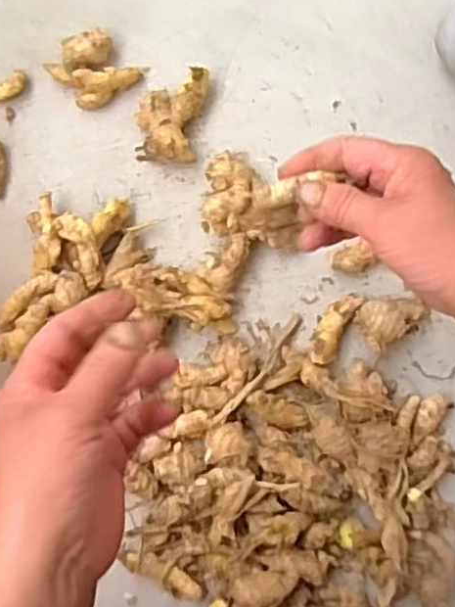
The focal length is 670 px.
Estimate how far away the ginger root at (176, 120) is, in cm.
57.4
